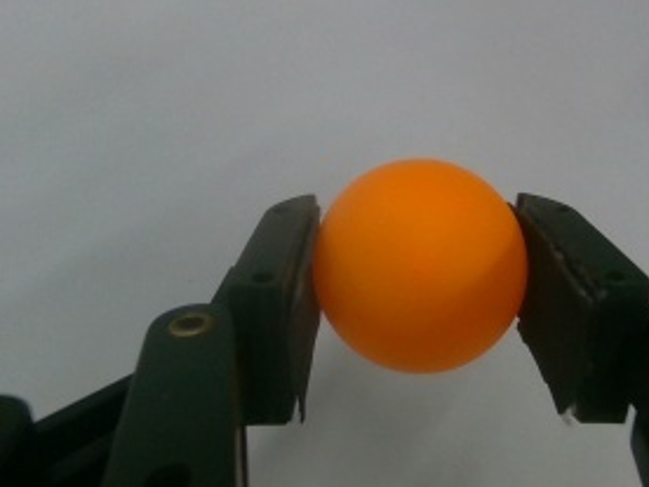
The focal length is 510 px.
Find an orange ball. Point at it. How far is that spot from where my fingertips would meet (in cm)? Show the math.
Where the fingertips would meet: pixel (410, 238), depth ≈ 11.4 cm
Orange ball: pixel (419, 248), depth ≈ 6.9 cm
Ahead = object depth - fingertip depth = 6.9 - 11.4 = -4.5 cm
Right of the fingertips ≈ -0.2 cm
Down from the fingertips ≈ -0.2 cm
Total distance = sqrt(ahead^2 + right^2 + down^2) = sqrt((-4.5)^2 + (-0.2)^2 + (-0.2)^2) = 4.5 cm
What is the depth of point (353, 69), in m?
0.207
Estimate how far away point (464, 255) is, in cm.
7.1
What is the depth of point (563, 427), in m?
0.158
